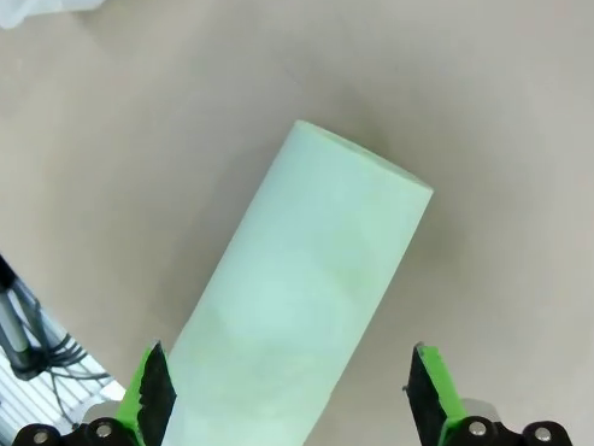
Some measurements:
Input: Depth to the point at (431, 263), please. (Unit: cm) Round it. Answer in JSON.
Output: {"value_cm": 23}
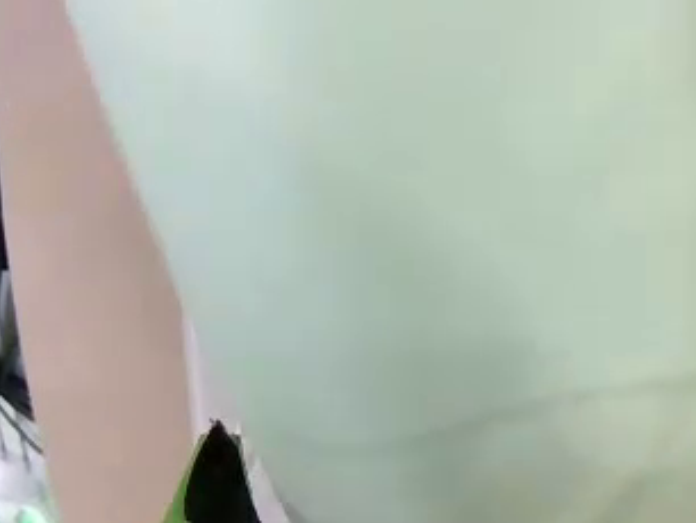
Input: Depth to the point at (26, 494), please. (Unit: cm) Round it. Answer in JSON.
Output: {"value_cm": 61}
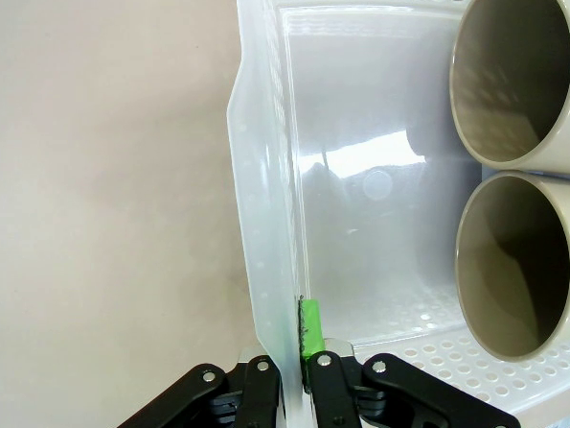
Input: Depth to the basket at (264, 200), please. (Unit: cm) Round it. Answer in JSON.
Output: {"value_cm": 10}
